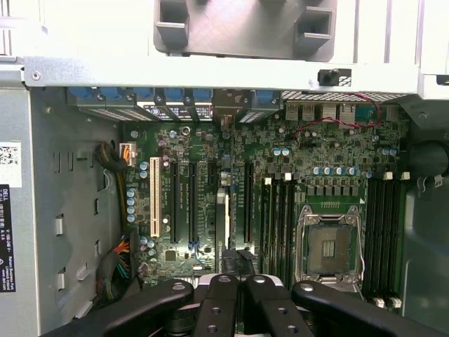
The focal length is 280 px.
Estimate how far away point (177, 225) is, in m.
0.308
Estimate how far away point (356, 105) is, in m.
0.284
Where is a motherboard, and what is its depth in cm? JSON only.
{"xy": [273, 189], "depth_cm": 30.8}
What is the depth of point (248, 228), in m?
0.311
